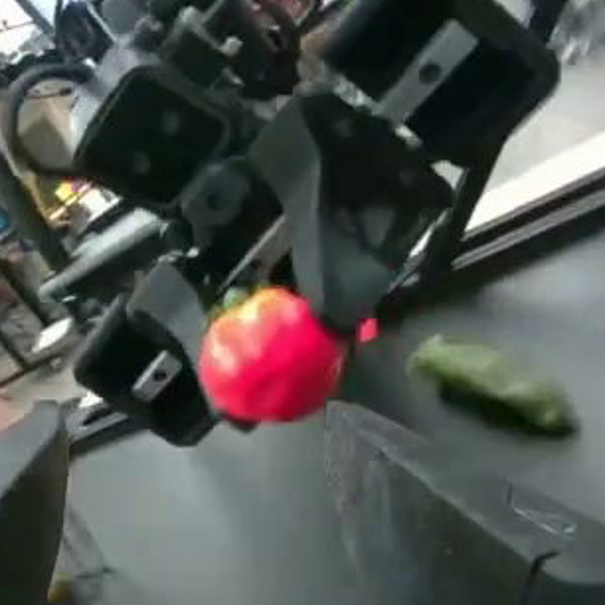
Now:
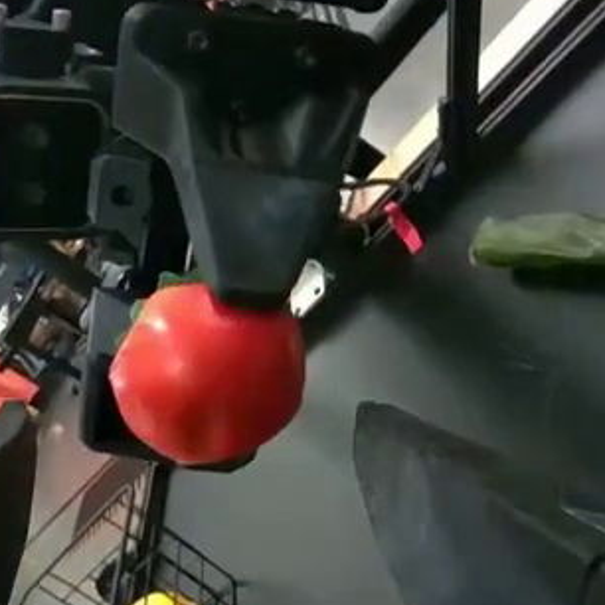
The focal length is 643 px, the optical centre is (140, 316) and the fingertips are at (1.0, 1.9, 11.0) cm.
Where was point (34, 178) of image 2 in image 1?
[146, 151]
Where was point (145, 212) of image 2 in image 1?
[222, 222]
